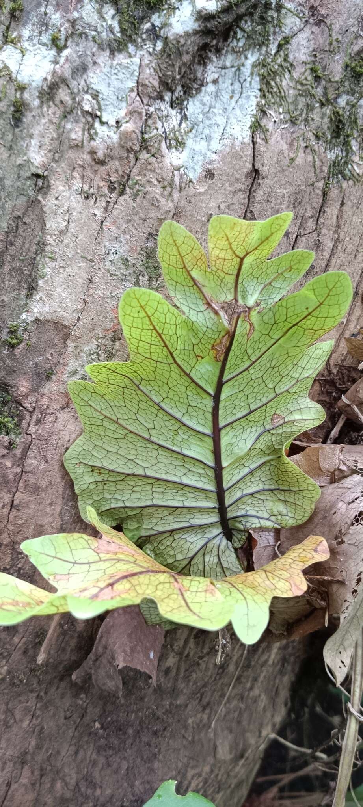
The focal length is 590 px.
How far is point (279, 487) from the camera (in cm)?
31.4
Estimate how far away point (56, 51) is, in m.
0.300
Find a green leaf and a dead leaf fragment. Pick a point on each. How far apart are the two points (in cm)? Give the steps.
Green leaf: pixel (206, 397), depth: about 29.0 cm
Dead leaf fragment: pixel (122, 649), depth: about 30.7 cm
Gap across the image: about 13.9 cm
Depth gap = 30.7 - 29.0 = 1.7 cm
Straight-line distance = sqrt(gap across the image^2 + depth gap^2) = sqrt(13.9^2 + 1.7^2) = 14.0 cm
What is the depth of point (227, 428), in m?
0.298
